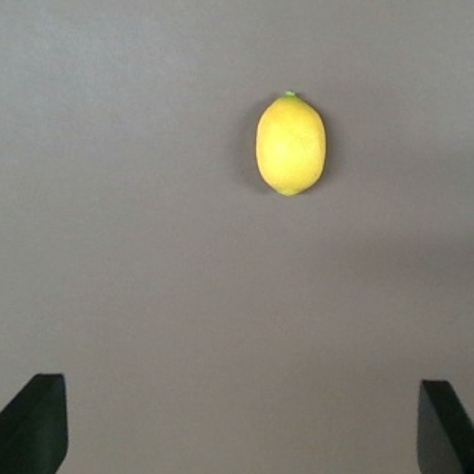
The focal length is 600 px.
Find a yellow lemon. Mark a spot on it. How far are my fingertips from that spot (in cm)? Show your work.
Where the fingertips would meet: pixel (243, 408), depth ~ 16.4 cm
Yellow lemon: pixel (289, 144), depth ~ 51.6 cm
Ahead = object depth - fingertip depth = 51.6 - 16.4 = 35.2 cm
Right of the fingertips ~ 1.7 cm
Down from the fingertips ~ -9.5 cm
Straight-line distance = sqrt(ahead**2 + right**2 + down**2) = sqrt(35.2**2 + 1.7**2 + (-9.5)**2) = 36.5 cm
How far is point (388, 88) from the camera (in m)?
0.569
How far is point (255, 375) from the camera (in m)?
0.601
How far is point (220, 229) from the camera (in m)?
0.583
